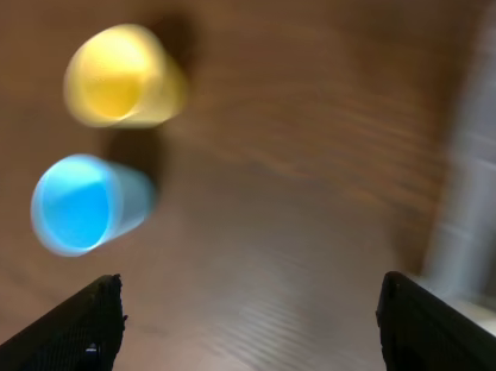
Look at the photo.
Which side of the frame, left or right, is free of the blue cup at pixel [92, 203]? right
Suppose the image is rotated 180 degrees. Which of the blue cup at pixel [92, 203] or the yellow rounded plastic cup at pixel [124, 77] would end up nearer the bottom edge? the yellow rounded plastic cup
